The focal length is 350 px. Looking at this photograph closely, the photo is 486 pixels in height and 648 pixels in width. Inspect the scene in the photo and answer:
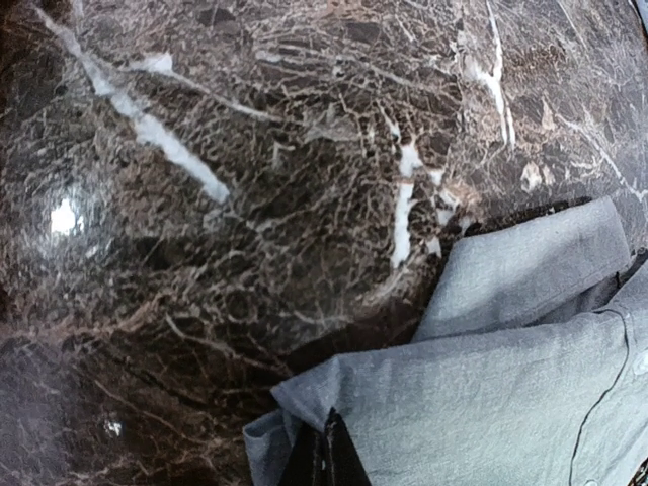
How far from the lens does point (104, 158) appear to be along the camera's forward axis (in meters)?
0.074

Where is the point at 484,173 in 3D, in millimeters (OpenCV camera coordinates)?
(62, -26, 116)

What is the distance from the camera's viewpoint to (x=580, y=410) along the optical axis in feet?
0.408

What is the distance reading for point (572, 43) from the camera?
146mm

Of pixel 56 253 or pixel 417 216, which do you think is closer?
pixel 56 253

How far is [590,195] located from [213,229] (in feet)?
0.624

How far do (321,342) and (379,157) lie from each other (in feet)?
0.186

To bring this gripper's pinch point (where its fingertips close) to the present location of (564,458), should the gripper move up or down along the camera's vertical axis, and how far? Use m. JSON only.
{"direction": "down", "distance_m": 0.060}

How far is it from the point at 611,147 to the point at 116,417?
0.924 feet

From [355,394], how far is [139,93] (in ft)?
0.331

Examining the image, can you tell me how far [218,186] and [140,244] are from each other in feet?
0.081

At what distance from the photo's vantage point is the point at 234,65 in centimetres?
8.4

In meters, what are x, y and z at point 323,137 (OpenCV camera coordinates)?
(0.002, -0.030, 0.094)

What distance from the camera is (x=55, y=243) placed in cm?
7.1

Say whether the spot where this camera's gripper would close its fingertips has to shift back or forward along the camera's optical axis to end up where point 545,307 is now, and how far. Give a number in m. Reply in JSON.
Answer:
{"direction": "forward", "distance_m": 0.033}

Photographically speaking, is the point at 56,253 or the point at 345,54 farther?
the point at 345,54

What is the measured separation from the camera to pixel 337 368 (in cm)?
9.3

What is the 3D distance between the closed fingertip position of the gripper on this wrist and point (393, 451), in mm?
28

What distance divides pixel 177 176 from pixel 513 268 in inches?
4.73

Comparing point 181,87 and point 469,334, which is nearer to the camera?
point 181,87

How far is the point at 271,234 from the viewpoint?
90 mm

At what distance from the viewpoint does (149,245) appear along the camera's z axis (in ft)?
0.261

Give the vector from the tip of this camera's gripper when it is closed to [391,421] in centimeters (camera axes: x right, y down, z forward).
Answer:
(2.1, 0.0, 0.3)

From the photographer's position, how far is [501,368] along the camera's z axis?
102 mm

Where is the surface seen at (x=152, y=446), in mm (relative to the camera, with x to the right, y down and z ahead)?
(-46, 58, 80)
